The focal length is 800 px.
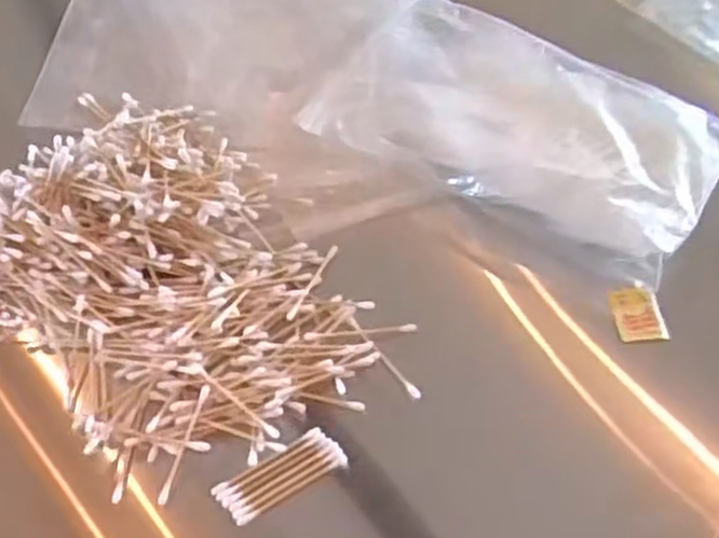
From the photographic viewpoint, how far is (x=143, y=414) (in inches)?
18.64

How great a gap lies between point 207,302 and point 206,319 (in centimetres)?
1.2

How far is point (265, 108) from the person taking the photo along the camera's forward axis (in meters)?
0.615

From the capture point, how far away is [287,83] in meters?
0.628

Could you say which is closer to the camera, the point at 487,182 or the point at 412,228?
the point at 487,182

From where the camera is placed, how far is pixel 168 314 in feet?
1.655

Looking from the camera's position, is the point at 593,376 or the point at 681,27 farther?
the point at 681,27

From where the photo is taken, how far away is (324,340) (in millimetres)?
505

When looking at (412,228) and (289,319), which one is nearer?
(289,319)

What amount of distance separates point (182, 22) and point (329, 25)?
4.88 inches

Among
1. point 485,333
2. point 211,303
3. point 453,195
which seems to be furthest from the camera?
point 485,333

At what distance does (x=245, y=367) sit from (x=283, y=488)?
78 mm

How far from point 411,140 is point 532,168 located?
95 mm

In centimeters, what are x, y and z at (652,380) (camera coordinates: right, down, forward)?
(20.6, 7.8, 57.3)

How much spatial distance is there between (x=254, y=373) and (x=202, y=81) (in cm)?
27.1

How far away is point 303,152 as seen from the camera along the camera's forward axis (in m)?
0.586

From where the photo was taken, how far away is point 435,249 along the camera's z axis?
0.626 metres

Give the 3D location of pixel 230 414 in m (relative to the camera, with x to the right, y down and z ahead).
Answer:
(-0.077, 0.087, 0.474)

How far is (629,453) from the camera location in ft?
1.838

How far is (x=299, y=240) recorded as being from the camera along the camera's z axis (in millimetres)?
542

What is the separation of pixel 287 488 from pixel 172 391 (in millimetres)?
89

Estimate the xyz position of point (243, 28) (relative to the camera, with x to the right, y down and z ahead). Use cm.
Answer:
(-9.7, -20.0, 67.1)

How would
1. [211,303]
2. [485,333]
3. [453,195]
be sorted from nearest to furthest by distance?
[211,303], [453,195], [485,333]
